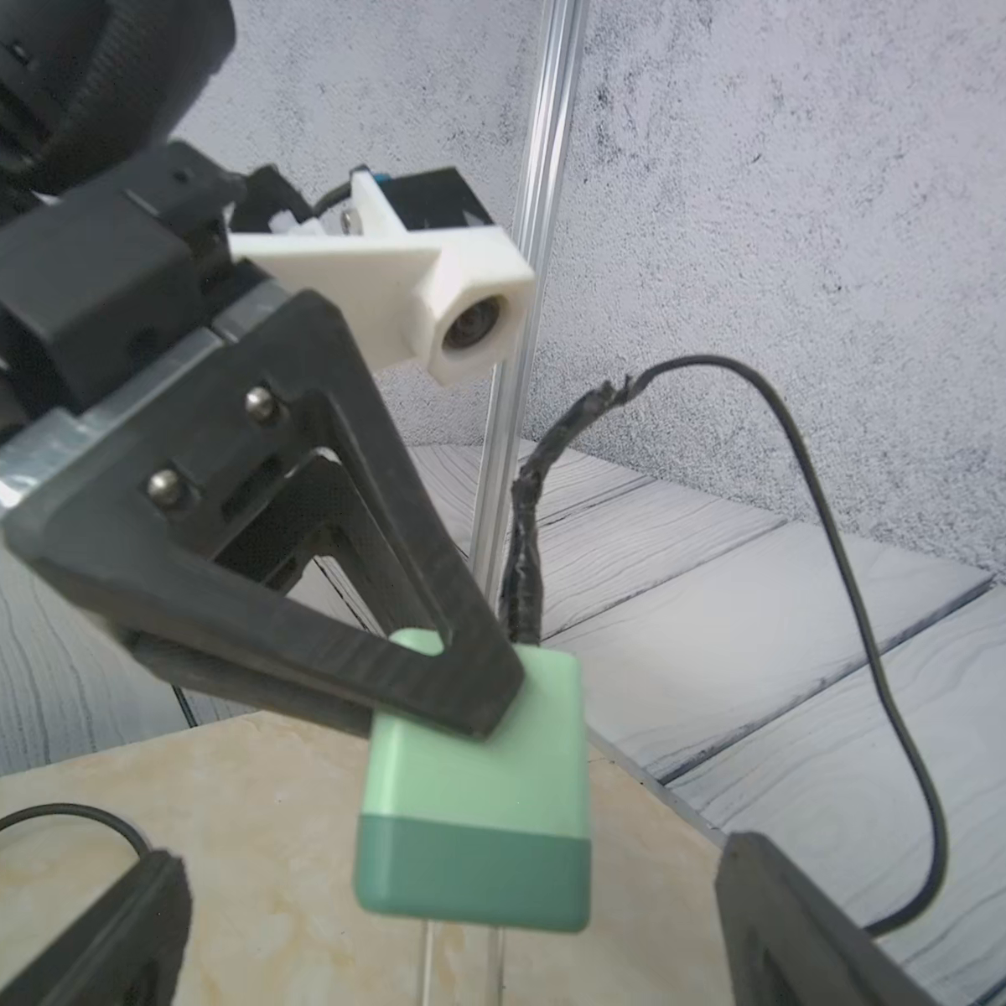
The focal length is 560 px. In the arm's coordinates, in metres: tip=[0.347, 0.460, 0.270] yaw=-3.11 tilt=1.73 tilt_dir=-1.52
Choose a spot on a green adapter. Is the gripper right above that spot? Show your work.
Green adapter: at (476, 811)
Where the gripper would land: (431, 858)
Gap right in the picture ≈ 0.007 m
Gap up in the picture ≈ 0.003 m
Picture right, in the arm's axes = (cos(yaw), sin(yaw)) = (cos(-3.11), sin(-3.11)) = (-1.000, -0.032)
Picture up, in the arm's axes = (-sin(yaw), cos(yaw)) = (0.032, -1.000)
Move = gap right × picture right + gap up × picture up = 0.007 × (-1.000, -0.032) + 0.003 × (0.032, -1.000) = (-0.007, -0.003) m
Goal = tip + move = (0.347, 0.460) + (-0.007, -0.003) = (0.340, 0.457) m
Distance to move = √((-0.007)² + (-0.003)²) = 0.008 m
Lined up (within 0.02 m)? 0.008 < 0.02, so yes
